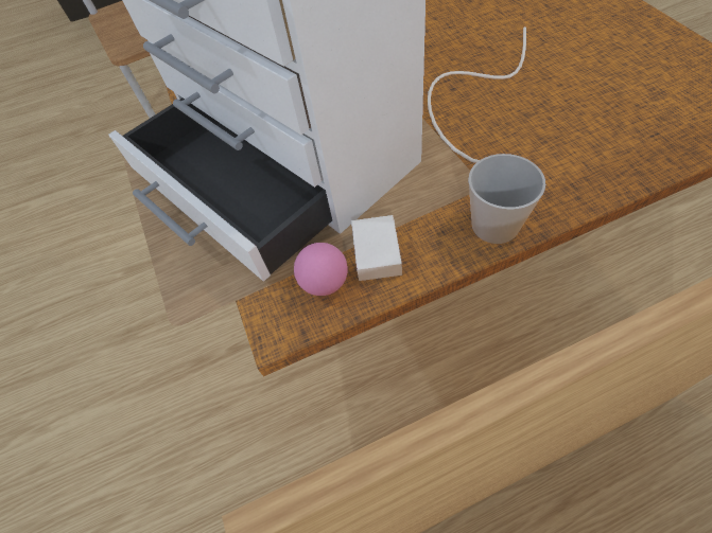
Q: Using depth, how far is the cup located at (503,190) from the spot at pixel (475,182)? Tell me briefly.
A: Around 2.0 inches.
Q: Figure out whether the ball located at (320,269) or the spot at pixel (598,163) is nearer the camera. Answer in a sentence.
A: The ball located at (320,269) is nearer the lens.
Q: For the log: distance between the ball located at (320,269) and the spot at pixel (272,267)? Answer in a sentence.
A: It comes to 3.5 inches.
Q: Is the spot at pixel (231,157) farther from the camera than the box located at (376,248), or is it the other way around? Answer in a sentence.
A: I'd go with the spot at pixel (231,157).
